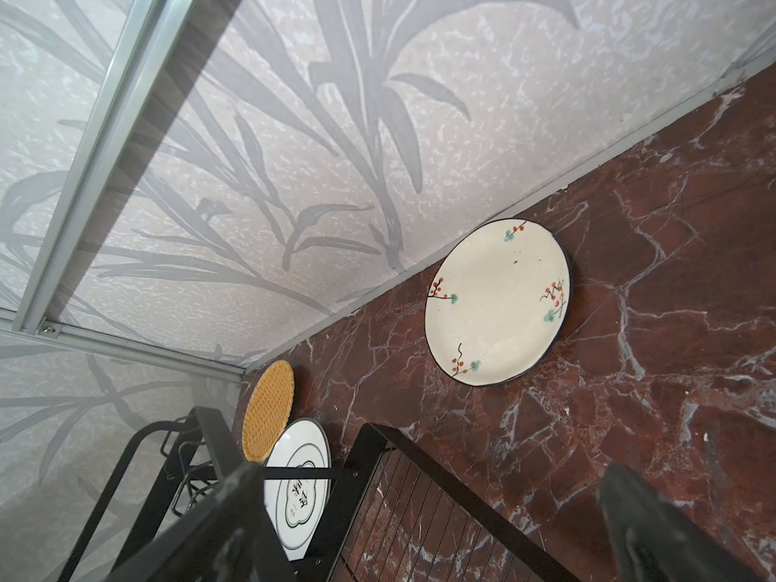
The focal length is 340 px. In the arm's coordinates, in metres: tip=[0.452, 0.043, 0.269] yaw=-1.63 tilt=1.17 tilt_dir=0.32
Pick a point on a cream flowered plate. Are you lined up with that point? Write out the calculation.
Cream flowered plate: at (496, 308)
Spot straight below the gripper: (651, 503)
Error right in the image: about -0.108 m
Error up in the image: about 0.190 m
Image right, in the arm's axes = (cos(yaw), sin(yaw)) = (cos(-1.63), sin(-1.63)) = (-0.059, -0.998)
Image up, in the arm's axes = (-sin(yaw), cos(yaw)) = (0.998, -0.059)
Move = error right * image right + error up * image up = -0.108 * (-0.059, -0.998) + 0.190 * (0.998, -0.059) = (0.196, 0.097) m
Goal = tip + move = (0.452, 0.043) + (0.196, 0.097) = (0.648, 0.140) m
Length of the move = sqrt(0.196^2 + 0.097^2) = 0.219 m
Lined up (within 0.02 m)? 0.219 >= 0.02, so no
